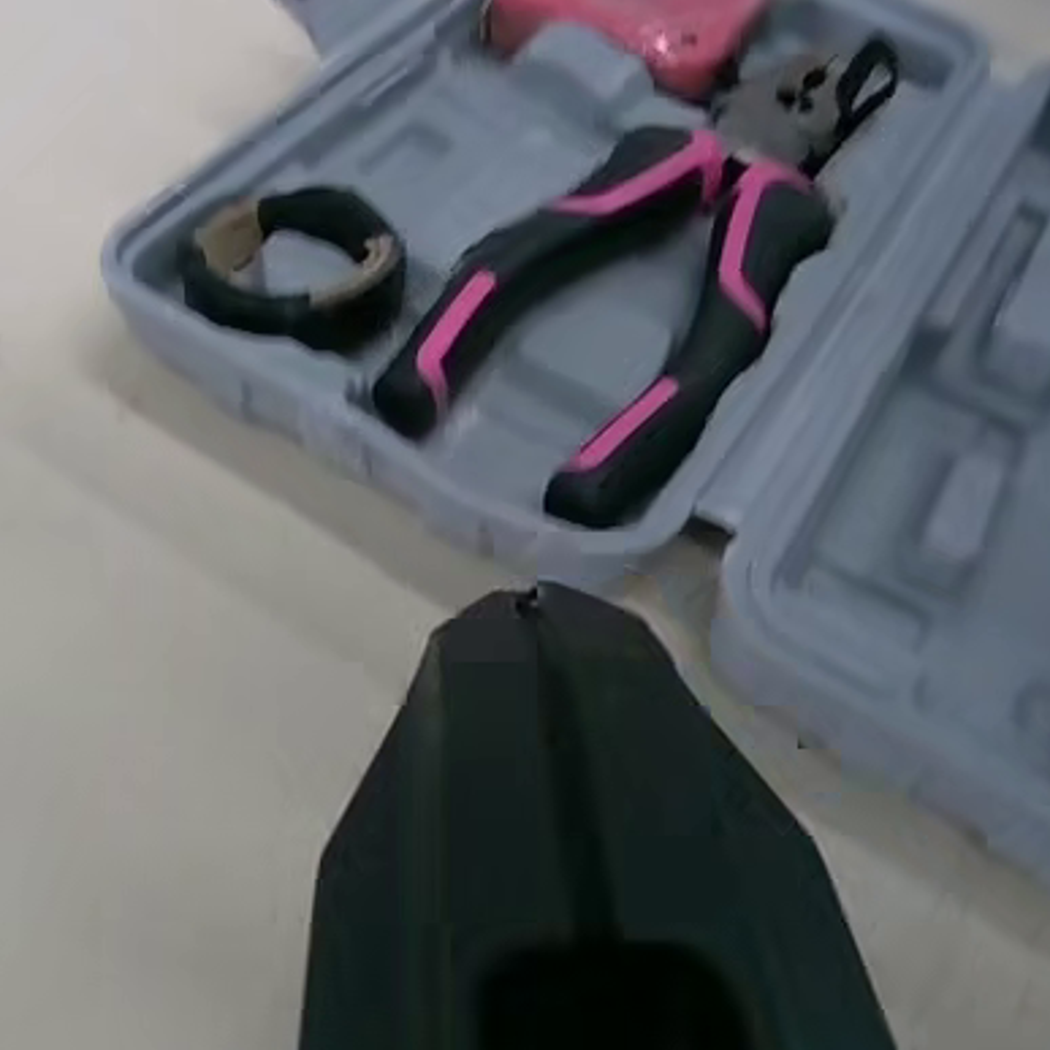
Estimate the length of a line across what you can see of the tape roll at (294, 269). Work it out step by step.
True span ≈ 4.3 cm
Edge pixels: (177, 269), (405, 269)
Span in pixels = 405 - 177 = 228 px
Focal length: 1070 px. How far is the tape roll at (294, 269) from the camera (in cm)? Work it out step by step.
Distance = focal length * true span / span in pixels = 1070 * 4.3 / 228 = 20.2 cm
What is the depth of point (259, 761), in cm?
16.3
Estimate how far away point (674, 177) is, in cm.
22.1
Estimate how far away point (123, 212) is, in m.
0.235
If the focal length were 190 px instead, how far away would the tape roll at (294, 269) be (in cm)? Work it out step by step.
Distance = focal length * true span / span in pixels = 190 * 4.3 / 228 = 3.6 cm
